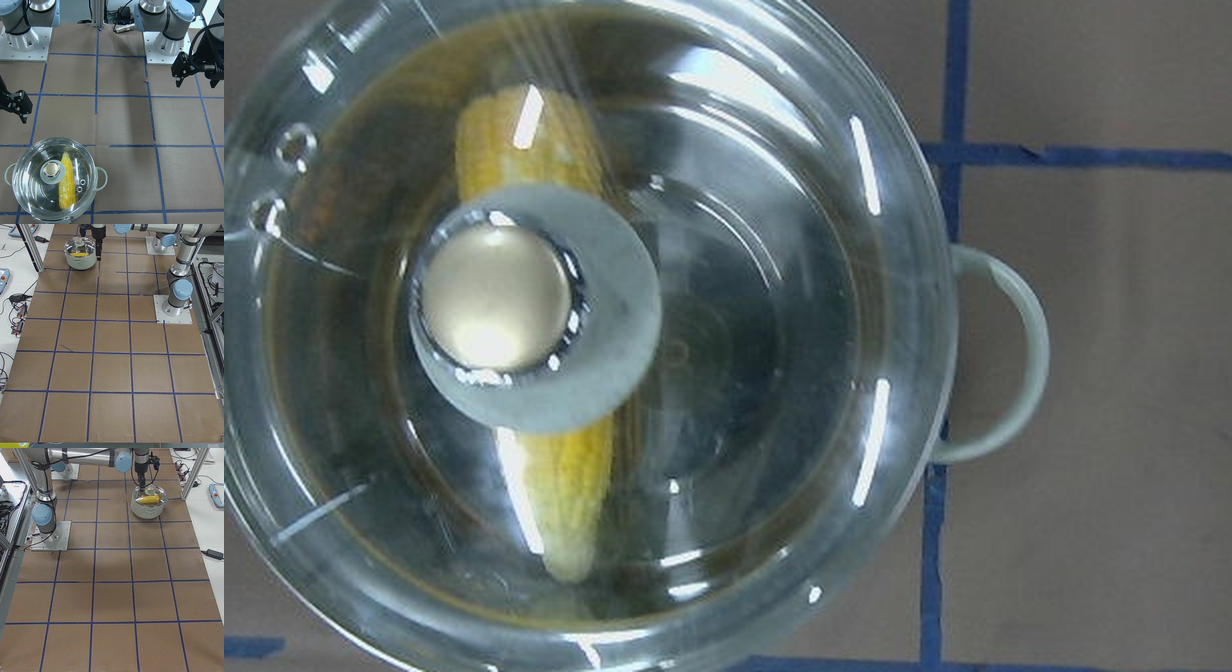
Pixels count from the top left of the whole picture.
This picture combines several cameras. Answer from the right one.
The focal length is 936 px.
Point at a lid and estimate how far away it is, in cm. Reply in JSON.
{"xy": [768, 318], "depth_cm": 38.2}
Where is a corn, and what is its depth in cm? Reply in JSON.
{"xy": [567, 492], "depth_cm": 32.5}
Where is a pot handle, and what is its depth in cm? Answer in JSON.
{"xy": [1005, 350], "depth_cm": 42.1}
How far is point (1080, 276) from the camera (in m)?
0.420
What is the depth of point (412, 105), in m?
0.321
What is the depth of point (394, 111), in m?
0.319
